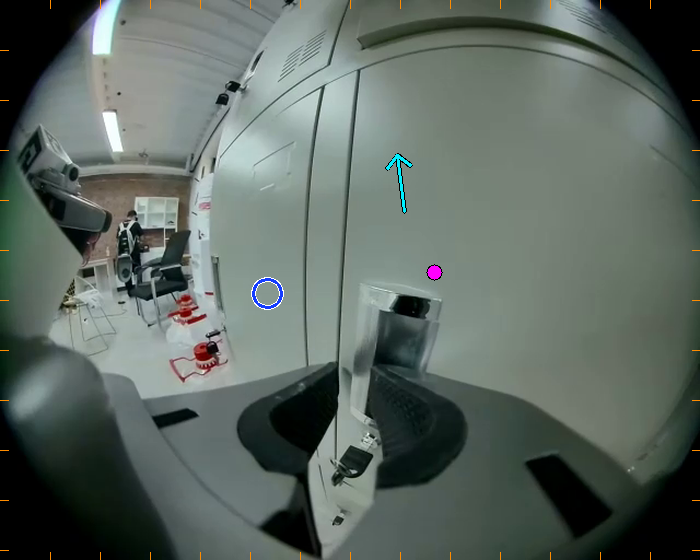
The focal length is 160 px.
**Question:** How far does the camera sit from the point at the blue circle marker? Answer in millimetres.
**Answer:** 149

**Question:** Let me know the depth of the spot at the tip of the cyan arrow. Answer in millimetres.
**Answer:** 70

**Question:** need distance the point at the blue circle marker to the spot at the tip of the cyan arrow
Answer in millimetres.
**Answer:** 151

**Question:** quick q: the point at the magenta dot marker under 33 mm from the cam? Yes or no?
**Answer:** No

